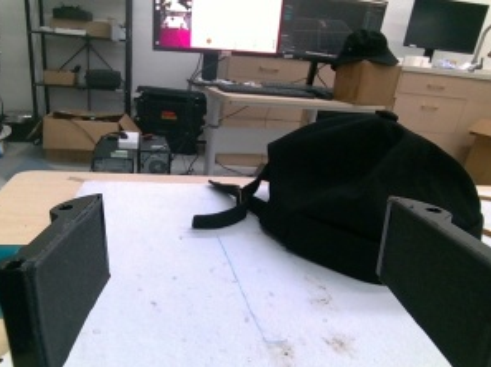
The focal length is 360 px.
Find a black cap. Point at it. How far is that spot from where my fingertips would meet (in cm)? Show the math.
Where the fingertips would meet: at (241, 218), depth ≈ 11.2 cm
Black cap: at (361, 194), depth ≈ 26.4 cm
Forward = object depth - fingertip depth = 26.4 - 11.2 = 15.2 cm
Right of the fingertips ≈ 10.3 cm
Down from the fingertips ≈ -0.9 cm
Total distance = √(forward² + right² + down²) = √(15.2² + 10.3² + (-0.9)²) = 18.4 cm
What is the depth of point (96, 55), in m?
2.93
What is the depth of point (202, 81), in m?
1.71
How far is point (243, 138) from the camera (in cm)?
194.6
